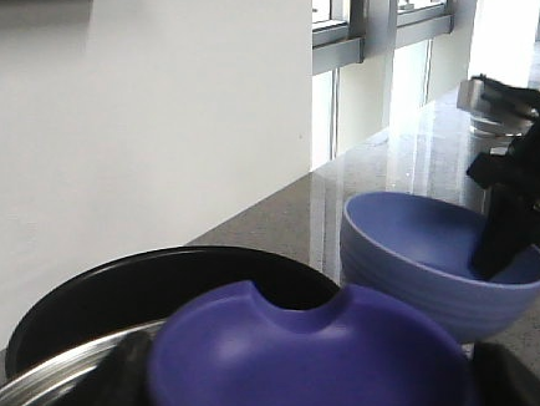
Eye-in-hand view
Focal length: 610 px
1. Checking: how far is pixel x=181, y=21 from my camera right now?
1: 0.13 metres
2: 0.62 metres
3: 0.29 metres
2: 0.62 metres
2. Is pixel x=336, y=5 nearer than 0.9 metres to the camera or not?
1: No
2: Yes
1: No
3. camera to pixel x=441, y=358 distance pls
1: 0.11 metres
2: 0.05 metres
1: 0.11 metres
